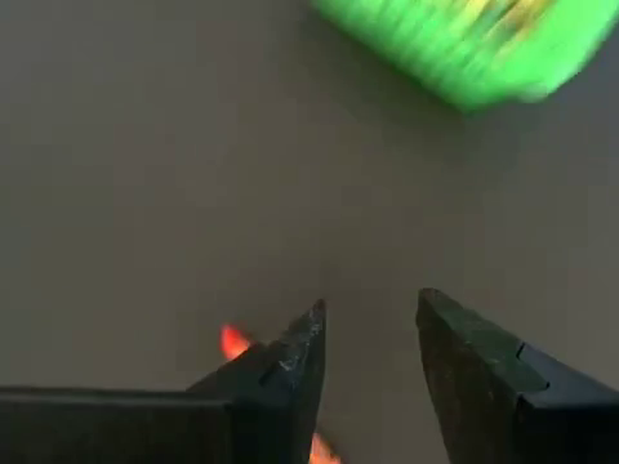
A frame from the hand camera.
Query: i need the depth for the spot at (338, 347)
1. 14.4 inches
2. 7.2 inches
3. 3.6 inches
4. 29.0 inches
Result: 2
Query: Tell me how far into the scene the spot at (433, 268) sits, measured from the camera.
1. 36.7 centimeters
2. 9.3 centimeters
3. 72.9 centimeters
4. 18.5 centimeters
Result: 4
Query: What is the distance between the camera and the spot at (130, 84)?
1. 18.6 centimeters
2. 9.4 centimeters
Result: 1
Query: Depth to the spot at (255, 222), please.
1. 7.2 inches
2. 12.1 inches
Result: 1
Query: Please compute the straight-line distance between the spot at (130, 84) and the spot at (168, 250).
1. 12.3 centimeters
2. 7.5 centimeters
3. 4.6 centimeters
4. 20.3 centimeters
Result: 2
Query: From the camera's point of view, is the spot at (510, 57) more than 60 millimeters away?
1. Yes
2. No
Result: 1
